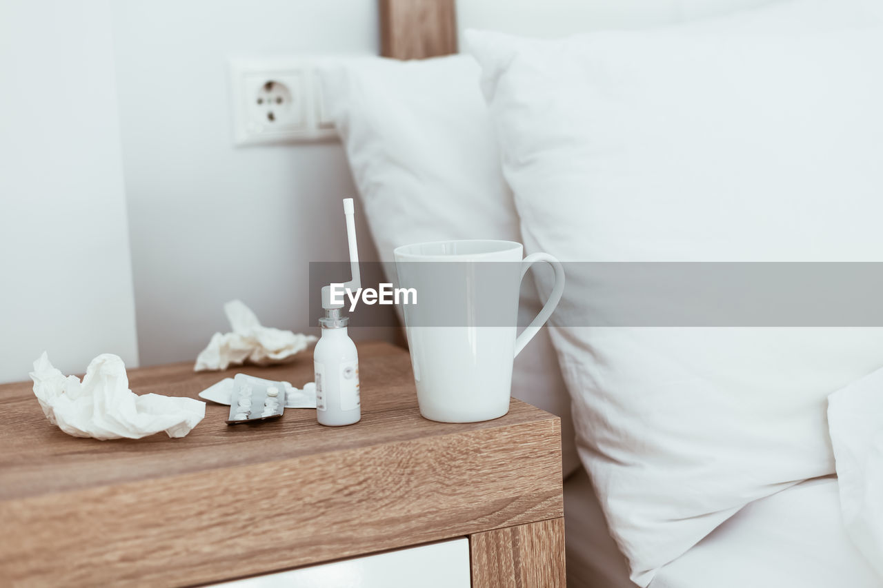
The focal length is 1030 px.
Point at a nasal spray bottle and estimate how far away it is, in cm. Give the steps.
Pixel: (339, 349)
Opposite edges: (334, 425), (348, 198)
Apparent size = sqrt((348 - 334)^2 + (425 - 198)^2) = 227 px
Real size: about 16.3 cm
Depth = focal length * real size / apparent size = 1030 * 16.3 / 227 = 74.0 cm
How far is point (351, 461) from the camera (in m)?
0.688
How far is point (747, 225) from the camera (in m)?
0.803
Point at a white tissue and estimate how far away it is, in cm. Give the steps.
Pixel: (109, 402)
Opposite edges: (34, 387), (197, 422)
Apparent size = sqrt((197 - 34)^2 + (422 - 387)^2) = 167 px
Real size: about 11.8 cm
Depth = focal length * real size / apparent size = 1030 * 11.8 / 167 = 72.8 cm
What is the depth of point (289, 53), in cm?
111.7
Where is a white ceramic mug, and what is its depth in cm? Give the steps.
Pixel: (467, 342)
Opposite edges: (458, 421), (476, 239)
Apparent size = sqrt((476 - 458)^2 + (421 - 239)^2) = 183 px
Real size: about 13.1 cm
Depth = focal length * real size / apparent size = 1030 * 13.1 / 183 = 73.7 cm
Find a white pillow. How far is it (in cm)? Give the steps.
Pixel: (437, 183)
Opposite edges: (370, 59), (579, 465)
Apparent size = sqrt((579 - 370)^2 + (465 - 59)^2) = 457 px
Real size: about 43.6 cm
Depth = focal length * real size / apparent size = 1030 * 43.6 / 457 = 98.3 cm
